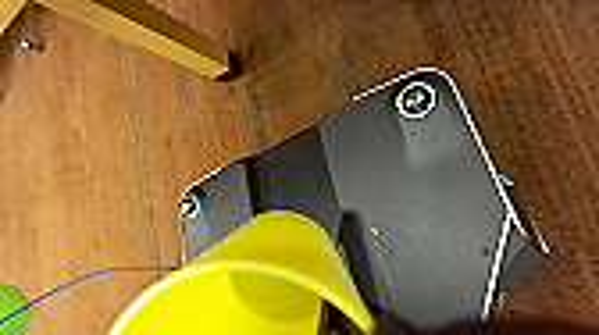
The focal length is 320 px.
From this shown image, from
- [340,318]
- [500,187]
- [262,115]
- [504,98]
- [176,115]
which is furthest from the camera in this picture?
[176,115]

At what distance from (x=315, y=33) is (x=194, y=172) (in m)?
0.626

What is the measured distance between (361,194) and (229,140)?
66.1 centimetres

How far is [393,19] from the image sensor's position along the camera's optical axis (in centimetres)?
79.6

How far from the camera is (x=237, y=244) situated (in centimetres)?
13.1

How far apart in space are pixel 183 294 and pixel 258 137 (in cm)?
89.5

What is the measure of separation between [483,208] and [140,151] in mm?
1281

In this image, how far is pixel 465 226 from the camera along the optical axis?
0.424m

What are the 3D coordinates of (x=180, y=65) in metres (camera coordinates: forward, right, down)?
(1.224, -0.450, -0.387)

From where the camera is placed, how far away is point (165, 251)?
1.214m

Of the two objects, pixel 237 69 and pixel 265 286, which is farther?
pixel 237 69

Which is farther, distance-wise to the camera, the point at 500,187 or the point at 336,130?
the point at 336,130

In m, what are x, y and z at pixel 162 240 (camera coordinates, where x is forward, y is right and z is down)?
(1.228, -0.520, 0.280)

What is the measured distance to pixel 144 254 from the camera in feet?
4.210

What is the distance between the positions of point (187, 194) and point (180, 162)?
0.488m

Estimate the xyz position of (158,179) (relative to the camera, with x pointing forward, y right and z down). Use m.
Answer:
(1.257, -0.546, 0.049)

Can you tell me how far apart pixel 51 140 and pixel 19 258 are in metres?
0.783

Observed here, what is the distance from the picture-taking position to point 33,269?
72.01 inches

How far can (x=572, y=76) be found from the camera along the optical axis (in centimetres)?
60.9

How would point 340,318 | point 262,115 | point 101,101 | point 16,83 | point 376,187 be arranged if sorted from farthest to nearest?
point 16,83, point 101,101, point 262,115, point 376,187, point 340,318

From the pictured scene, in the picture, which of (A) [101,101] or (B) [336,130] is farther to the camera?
(A) [101,101]

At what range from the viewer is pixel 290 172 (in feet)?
2.112

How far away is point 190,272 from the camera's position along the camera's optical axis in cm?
10.3
